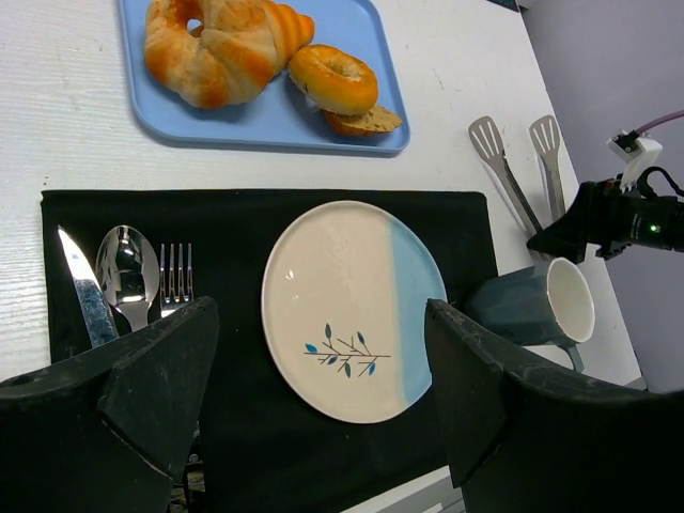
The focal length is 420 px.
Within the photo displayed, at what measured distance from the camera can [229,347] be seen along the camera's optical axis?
33.1cm

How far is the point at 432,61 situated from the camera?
1.924ft

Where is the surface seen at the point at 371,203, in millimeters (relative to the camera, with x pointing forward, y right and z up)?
(444, 40, 60)

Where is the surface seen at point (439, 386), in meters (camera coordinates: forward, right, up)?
(0.124, 0.031, -0.037)

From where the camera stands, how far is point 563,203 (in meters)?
0.66

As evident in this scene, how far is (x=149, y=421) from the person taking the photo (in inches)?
3.73

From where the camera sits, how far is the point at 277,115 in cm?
42.3

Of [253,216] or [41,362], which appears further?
[253,216]

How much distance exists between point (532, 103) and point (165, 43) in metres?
0.60

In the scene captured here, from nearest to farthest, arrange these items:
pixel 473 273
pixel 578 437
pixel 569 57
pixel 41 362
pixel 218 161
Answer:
pixel 578 437, pixel 41 362, pixel 218 161, pixel 473 273, pixel 569 57

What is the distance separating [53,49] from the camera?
0.33 metres

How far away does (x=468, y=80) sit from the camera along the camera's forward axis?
24.42 inches

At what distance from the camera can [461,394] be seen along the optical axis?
0.339ft

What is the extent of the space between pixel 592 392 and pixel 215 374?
0.29 meters

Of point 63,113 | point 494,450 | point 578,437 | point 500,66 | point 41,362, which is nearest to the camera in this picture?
point 578,437

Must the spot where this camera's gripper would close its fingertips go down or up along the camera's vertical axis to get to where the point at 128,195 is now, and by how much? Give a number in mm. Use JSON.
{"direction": "up", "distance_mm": 67}

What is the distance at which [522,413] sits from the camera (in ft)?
0.23

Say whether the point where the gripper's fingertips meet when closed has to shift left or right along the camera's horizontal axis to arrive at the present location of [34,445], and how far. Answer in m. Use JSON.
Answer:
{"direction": "left", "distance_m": 0.038}

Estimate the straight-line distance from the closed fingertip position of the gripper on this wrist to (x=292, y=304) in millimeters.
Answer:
221

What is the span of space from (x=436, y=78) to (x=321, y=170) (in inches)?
10.47

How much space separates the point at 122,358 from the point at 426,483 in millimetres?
394

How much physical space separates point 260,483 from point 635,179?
0.53 metres

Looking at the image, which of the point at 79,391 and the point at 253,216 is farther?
the point at 253,216

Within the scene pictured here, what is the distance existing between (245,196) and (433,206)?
226 millimetres

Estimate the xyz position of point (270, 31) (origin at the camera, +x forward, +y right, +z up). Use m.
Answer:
(0.360, -0.054, 0.198)

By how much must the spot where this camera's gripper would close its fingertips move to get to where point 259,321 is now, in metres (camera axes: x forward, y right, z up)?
(0.200, -0.057, -0.034)
